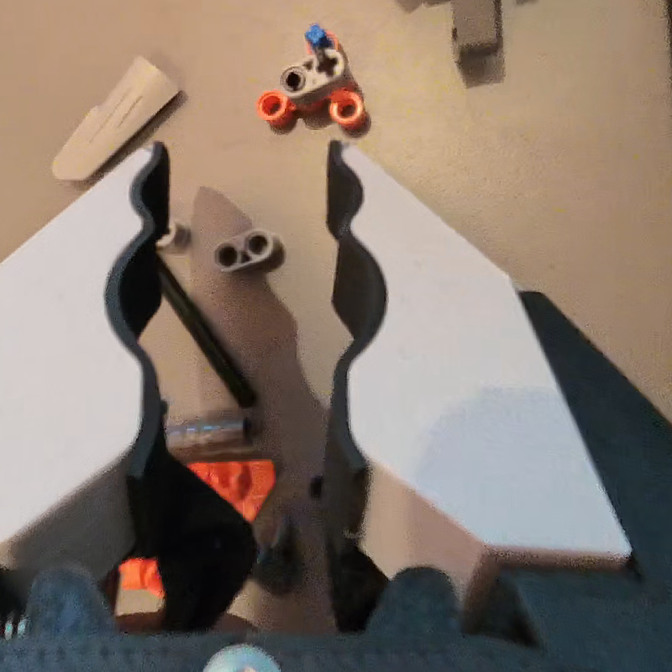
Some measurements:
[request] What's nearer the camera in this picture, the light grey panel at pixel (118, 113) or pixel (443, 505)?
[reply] The nearer one is pixel (443, 505).
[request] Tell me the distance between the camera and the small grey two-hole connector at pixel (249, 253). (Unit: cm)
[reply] It's 15.6cm away.
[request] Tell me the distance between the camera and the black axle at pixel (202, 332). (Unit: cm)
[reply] Depth: 16.1cm.
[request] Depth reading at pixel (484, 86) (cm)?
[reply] Approximately 15.1cm.
